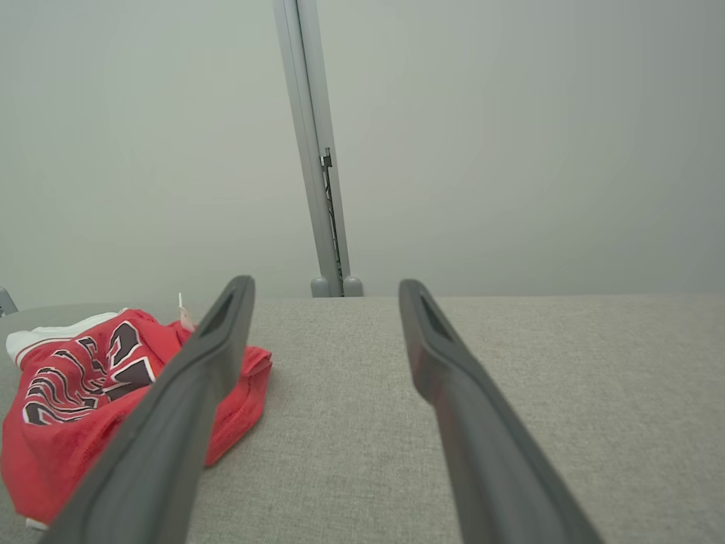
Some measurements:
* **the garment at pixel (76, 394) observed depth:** 25.4 centimetres
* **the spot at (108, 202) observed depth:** 77.6 centimetres
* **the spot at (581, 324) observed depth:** 36.1 centimetres
